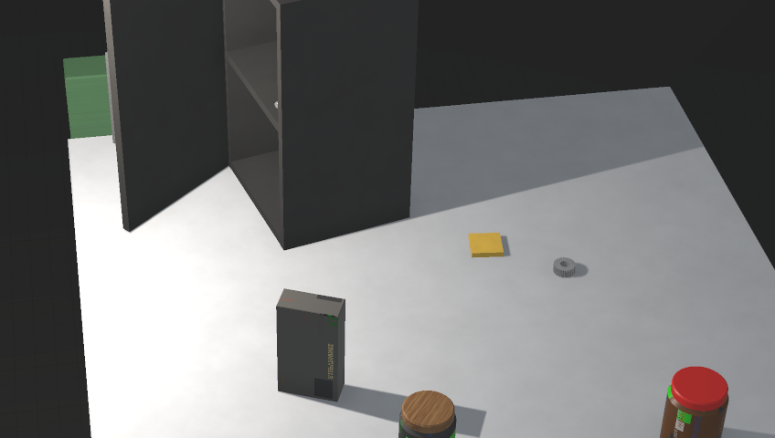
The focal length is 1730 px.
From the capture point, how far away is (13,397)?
3.658 m

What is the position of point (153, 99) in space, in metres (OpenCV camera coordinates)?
(-0.357, -0.182, 2.636)

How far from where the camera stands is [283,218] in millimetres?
2661

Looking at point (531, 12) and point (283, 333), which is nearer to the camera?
point (283, 333)

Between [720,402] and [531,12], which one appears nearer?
[720,402]

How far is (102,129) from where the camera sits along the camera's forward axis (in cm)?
363.8

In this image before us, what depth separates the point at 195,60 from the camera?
8.794 ft

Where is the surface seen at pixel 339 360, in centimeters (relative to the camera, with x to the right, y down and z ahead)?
(-6.7, 19.7, 239.8)

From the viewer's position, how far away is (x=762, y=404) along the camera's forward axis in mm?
2454

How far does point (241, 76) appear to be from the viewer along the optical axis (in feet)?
8.800

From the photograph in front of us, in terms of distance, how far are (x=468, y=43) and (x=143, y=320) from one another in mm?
2410

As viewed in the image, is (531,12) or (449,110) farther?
(531,12)

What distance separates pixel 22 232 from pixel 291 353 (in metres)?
1.857

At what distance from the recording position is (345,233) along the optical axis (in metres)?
2.734

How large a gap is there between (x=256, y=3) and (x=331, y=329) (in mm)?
609

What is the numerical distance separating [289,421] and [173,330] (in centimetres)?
25.6

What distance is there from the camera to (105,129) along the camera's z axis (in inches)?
143.27
